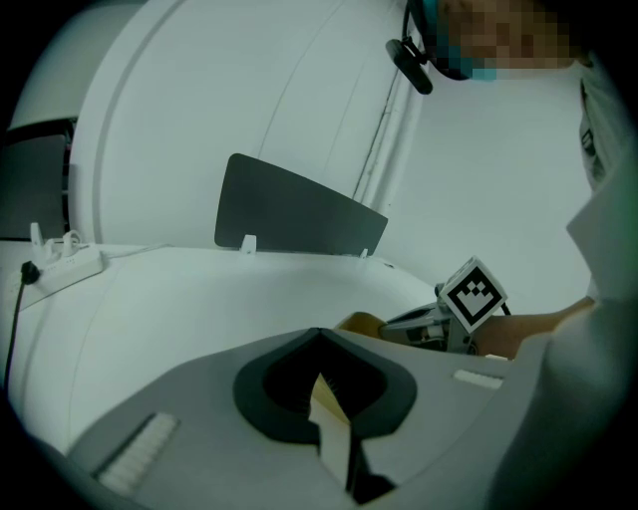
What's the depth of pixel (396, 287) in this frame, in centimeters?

57.4

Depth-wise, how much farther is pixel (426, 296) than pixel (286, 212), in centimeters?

16.4

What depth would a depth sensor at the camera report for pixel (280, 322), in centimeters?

23.5

